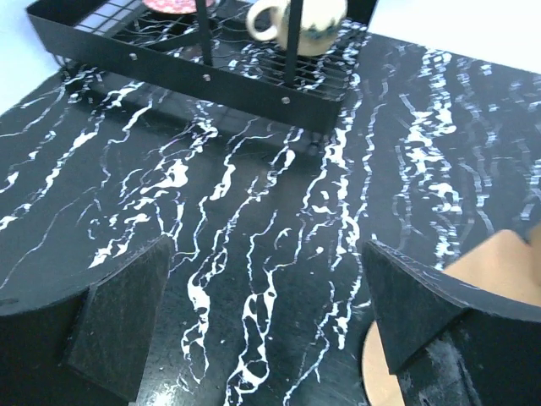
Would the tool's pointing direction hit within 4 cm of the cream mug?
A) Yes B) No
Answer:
B
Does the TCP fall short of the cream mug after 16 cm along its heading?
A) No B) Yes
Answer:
B
